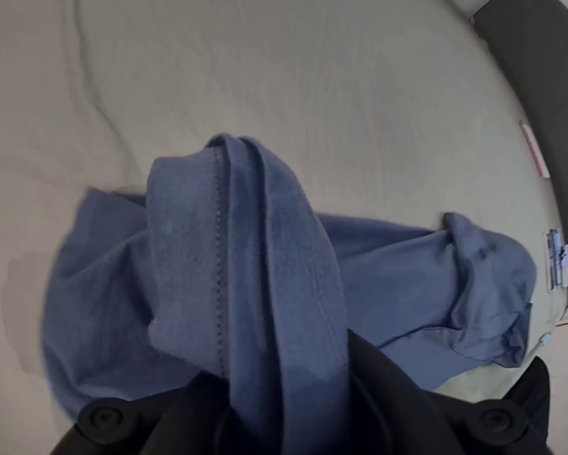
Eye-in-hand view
1. Which of the point at [252, 389] or the point at [310, 193] is the shorter distance from the camera?
The point at [252, 389], I think.
2. what depth is the point at [134, 12] at
Use centimeters.
14.8 centimetres from the camera.
3. Give an estimate of the distance between the point at [134, 12] and the point at [252, 389]. Use centimeters.
27.6 centimetres
4. what depth is the point at [248, 428] at
Use centimeters.
Approximately 6.3 centimetres.
5. Compute the depth of the point at [193, 149] in camera coordinates. Use centimeters.
15.0 centimetres or so.
6. Need depth of the point at [431, 206] from the camera. Use centimeters.
Depth: 23.1 centimetres.
7. Tell me the distance from the viewpoint to the point at [139, 92]. Use centimeters.
Roughly 14.2 centimetres.
